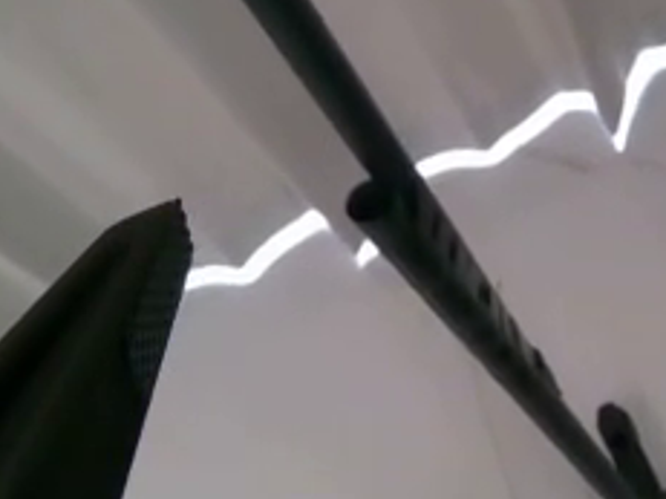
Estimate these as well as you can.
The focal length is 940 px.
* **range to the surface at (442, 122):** 1.34 m
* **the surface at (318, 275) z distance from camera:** 1.41 m
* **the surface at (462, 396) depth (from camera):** 1.20 m
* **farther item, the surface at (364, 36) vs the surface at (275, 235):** the surface at (275, 235)
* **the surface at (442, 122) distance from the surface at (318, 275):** 0.29 m
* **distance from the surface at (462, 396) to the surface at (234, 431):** 0.34 m
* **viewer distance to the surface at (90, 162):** 1.30 m
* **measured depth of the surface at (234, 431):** 1.34 m
